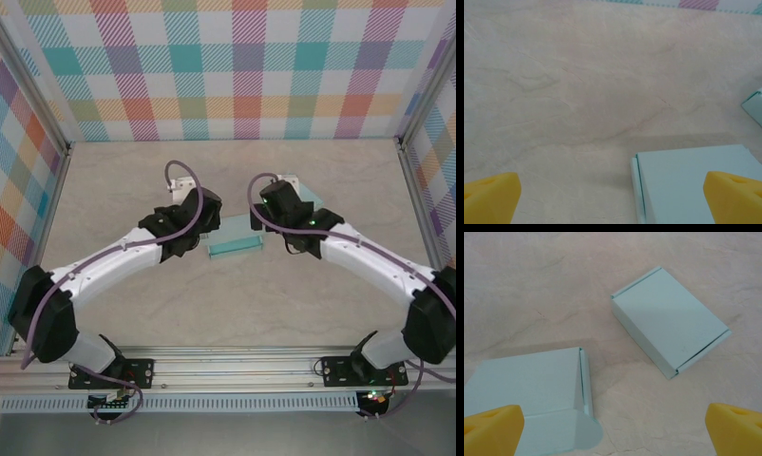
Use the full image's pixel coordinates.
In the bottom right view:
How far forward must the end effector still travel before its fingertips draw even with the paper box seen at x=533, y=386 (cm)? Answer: 10.0 centimetres.
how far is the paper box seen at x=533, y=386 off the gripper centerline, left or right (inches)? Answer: Left by 3.6 inches.
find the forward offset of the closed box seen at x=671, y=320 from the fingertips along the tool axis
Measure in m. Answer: 0.185 metres.
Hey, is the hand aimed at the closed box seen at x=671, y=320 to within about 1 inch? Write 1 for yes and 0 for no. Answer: 0
